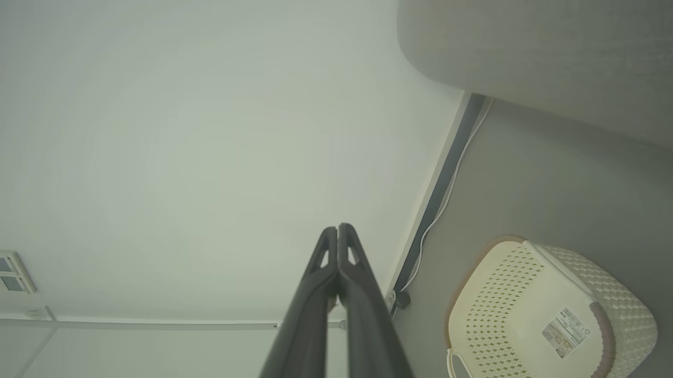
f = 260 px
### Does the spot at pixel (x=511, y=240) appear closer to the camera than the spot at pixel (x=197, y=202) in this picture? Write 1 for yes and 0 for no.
1

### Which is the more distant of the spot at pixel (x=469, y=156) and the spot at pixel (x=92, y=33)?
the spot at pixel (x=469, y=156)

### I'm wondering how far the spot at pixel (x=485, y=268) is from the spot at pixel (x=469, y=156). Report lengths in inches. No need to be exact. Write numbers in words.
fifteen inches

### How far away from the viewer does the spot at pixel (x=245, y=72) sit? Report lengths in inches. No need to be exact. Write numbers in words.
twenty-three inches

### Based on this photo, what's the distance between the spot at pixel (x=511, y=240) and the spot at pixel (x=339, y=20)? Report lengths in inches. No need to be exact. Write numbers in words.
twenty-two inches

